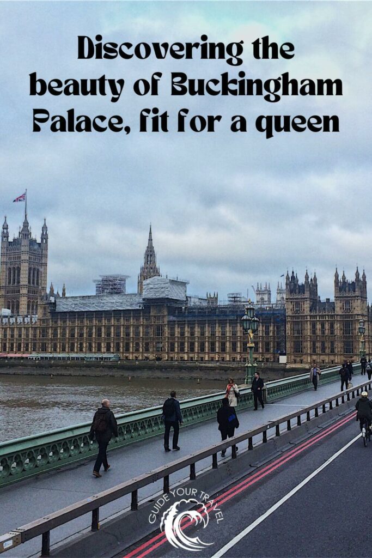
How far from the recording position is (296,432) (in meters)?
18.6

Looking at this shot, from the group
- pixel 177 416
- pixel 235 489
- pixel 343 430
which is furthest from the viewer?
pixel 343 430

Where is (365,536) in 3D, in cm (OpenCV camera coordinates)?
(282, 404, 935)

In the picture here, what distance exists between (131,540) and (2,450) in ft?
13.3

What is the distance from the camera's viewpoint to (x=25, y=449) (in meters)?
12.6

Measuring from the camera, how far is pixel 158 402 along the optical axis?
5581 centimetres

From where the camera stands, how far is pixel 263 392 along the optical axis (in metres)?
27.9

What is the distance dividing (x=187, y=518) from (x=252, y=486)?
2759 mm

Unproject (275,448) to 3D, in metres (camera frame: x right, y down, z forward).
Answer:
(2.50, 4.73, 16.66)

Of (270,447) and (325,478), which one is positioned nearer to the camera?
(325,478)

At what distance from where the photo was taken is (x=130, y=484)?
9.76 m

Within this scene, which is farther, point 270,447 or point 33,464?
point 270,447

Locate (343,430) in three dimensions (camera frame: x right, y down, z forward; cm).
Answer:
(546, 524, 2064)

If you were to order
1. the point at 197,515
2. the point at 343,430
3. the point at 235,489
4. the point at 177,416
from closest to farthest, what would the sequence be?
the point at 197,515
the point at 235,489
the point at 177,416
the point at 343,430

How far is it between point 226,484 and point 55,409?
39.7m

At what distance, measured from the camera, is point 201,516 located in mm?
10430

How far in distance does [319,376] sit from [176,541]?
32.0 metres

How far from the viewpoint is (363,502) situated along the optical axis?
11.4 meters

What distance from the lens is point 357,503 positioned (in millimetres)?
11250

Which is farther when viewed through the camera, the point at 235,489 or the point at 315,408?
the point at 315,408

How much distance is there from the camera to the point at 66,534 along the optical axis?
29.8 ft

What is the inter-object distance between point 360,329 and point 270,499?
4417 centimetres

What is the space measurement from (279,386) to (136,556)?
2270 cm
